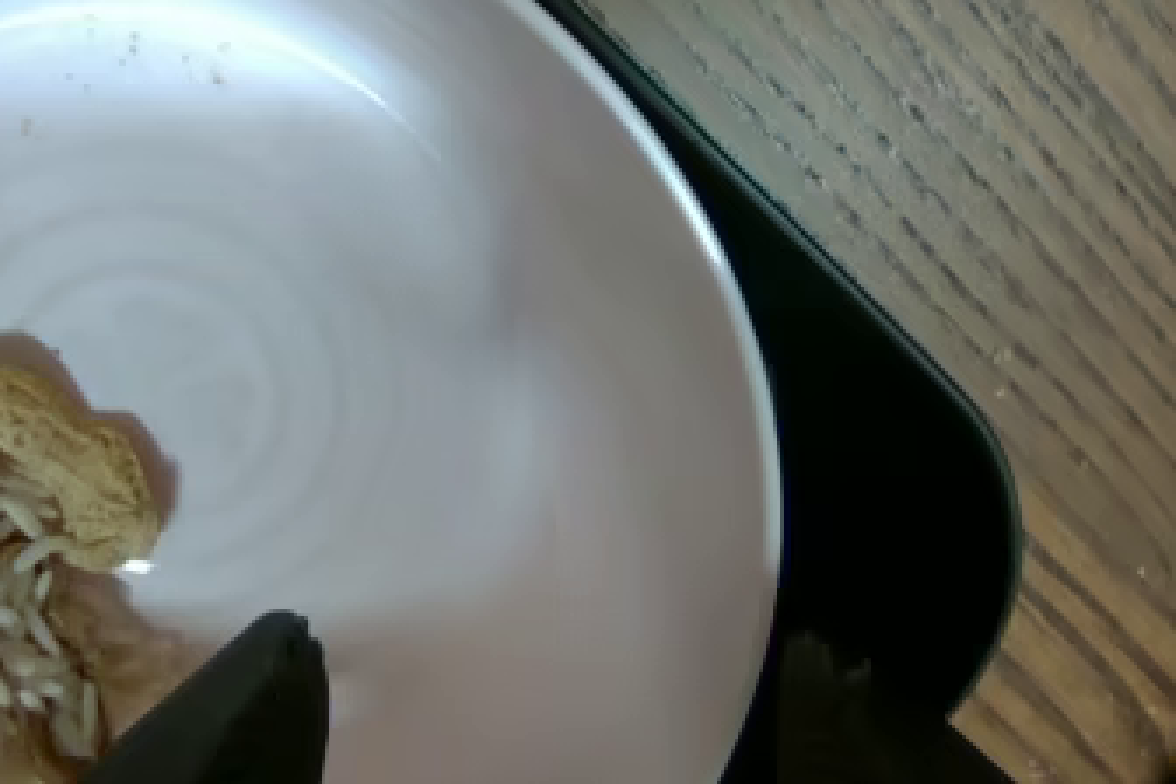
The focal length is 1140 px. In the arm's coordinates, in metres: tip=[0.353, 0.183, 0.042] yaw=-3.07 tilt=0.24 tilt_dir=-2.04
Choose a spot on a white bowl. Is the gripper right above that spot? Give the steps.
White bowl: pixel (316, 197)
Spot straight below the gripper: (506, 479)
Error right in the picture ≈ -0.022 m
Error up in the picture ≈ 0.032 m
Picture right, in the arm's axes = (cos(yaw), sin(yaw)) = (cos(-3.07), sin(-3.07)) = (-0.997, -0.072)
Picture up, in the arm's axes = (-sin(yaw), cos(yaw)) = (0.072, -0.997)
Move = error right × picture right + error up × picture up = -0.022 × (-0.997, -0.072) + 0.032 × (0.072, -0.997) = (0.024, -0.030) m
Goal = tip + move = (0.353, 0.183) + (0.024, -0.030) = (0.377, 0.153) m
Distance to move = √(0.024² + (-0.030)²) = 0.038 m
Lined up (within 0.02 m)? 0.038 ≥ 0.02, so no
